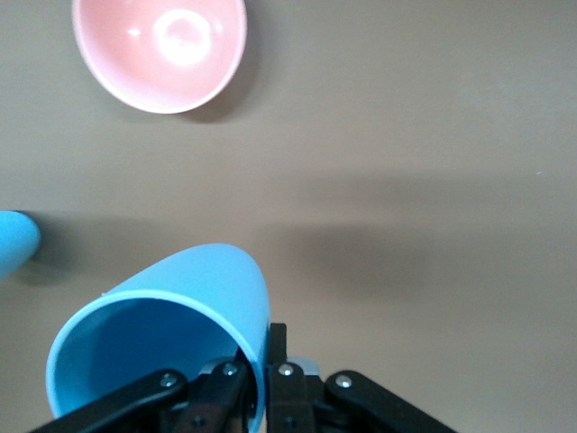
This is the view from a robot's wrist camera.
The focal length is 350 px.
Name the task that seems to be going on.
Picking up or moving a cup
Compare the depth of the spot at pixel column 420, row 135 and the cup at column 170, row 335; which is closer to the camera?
The closer one is the cup at column 170, row 335.
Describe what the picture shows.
A black gripper holds a light blue cup above a plain greyish surface, with a pink bowl at the top and part of another blue object at the left edge.
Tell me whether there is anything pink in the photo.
Yes, there is something pink at the top of the photo.
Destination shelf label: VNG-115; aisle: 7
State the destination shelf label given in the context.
The destination shelf label is VNG-115.
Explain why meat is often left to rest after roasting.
Resting helps the meat keep more of its juices when it is carved.
